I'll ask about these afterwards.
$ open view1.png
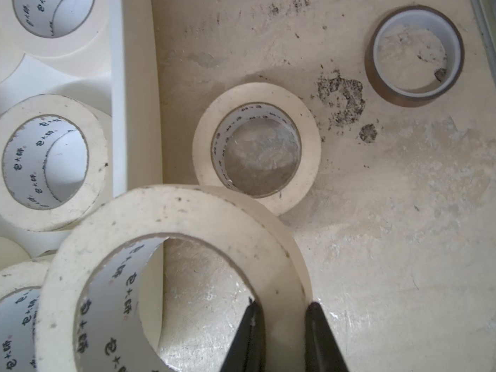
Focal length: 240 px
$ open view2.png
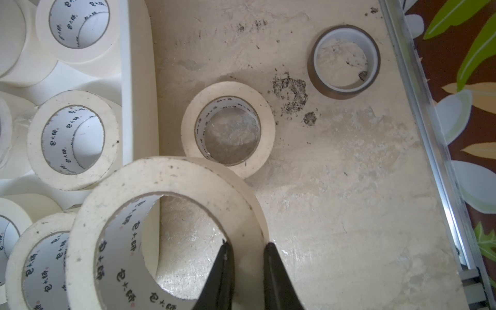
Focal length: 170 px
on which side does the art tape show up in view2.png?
right

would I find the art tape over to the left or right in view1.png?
right

